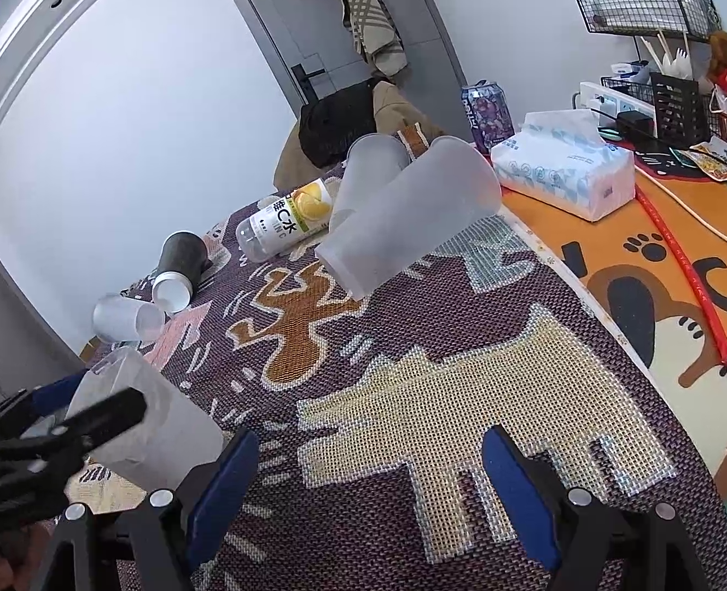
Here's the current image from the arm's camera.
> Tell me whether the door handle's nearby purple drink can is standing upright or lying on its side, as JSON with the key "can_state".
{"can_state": "upright"}
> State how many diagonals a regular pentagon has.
A regular pentagon has five diagonals.
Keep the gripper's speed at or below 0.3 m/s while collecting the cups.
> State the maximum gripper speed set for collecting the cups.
The maximum gripper speed is 0.3 m/s.
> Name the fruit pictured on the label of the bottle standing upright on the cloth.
The bottle is actually lying on its side, and its label shows an orange or yellow citrus fruit.
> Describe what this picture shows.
A gripper's jaws reach over a table covered with a patterned woven cloth, where translucent cups, a dark cup and a bottle lie tipped over near a drink can and a pack of tissues.
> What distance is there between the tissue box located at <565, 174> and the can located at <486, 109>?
It's about 220 mm.
